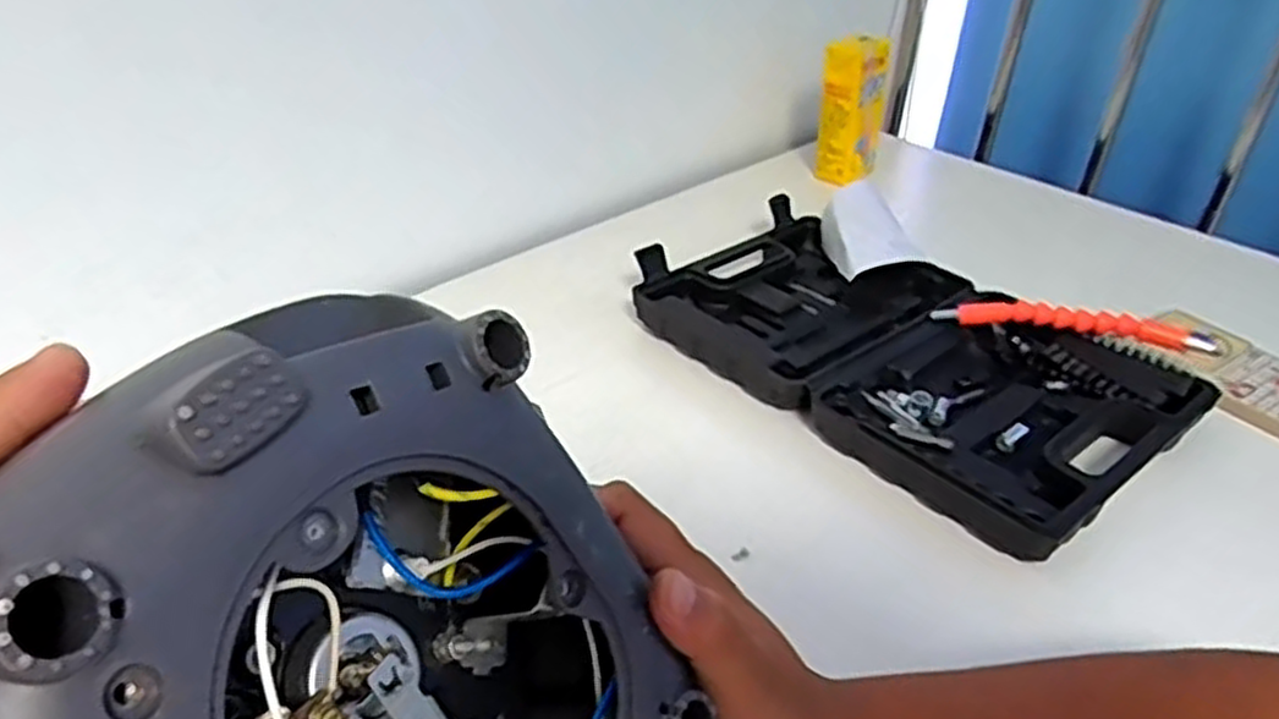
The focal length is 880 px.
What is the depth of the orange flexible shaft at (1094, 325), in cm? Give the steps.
Endpoints: (931, 312), (1221, 348)
Real size ≈ 19.6 cm
Size in the image = √((1221 − 931)² + (348 − 312)²) = 292 px
Distance = focal length × real size ÷ size in the image = 880 × 19.6 ÷ 292 = 59.1 cm
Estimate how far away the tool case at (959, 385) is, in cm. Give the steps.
Endpoints: (636, 251), (1141, 470)
Real size ≈ 38.4 cm
Size in the image = √((1141 − 636)² + (470 − 251)²) = 550 px
Distance = focal length × real size ÷ size in the image = 880 × 38.4 ÷ 550 = 61.4 cm
